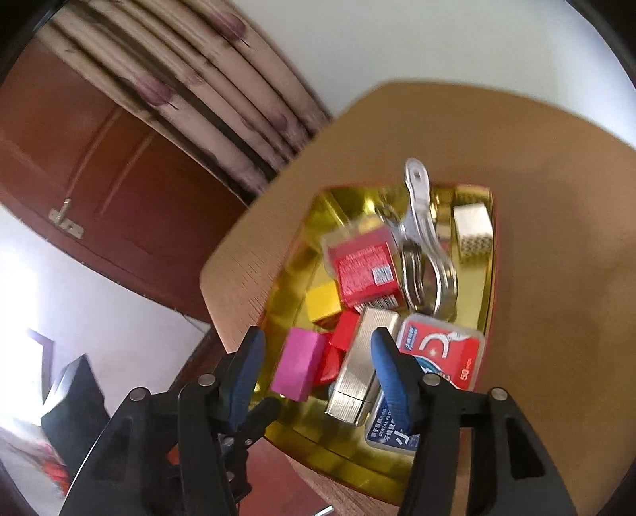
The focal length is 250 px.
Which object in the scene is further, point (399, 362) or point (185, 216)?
point (185, 216)

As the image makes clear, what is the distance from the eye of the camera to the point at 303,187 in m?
0.395

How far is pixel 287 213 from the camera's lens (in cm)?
38.0

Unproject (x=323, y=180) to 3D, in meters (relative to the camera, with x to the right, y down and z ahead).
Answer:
(0.010, -0.136, 0.378)

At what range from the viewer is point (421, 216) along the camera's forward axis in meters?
0.160

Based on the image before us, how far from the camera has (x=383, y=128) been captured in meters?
0.372

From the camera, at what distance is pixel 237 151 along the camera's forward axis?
692 millimetres

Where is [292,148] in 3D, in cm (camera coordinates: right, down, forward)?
(-8.4, -39.4, 75.4)

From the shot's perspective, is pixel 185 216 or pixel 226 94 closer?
pixel 226 94

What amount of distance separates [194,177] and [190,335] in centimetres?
80.9

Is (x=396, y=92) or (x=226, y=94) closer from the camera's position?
(x=396, y=92)

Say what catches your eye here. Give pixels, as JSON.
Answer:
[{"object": "white patterned block", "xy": [473, 232]}]

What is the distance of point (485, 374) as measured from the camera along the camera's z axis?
6.13 inches

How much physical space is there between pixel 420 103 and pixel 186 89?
2.005 feet

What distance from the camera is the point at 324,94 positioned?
623mm

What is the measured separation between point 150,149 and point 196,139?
17.1cm

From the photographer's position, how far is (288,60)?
21.35 inches

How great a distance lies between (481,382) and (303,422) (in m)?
0.172
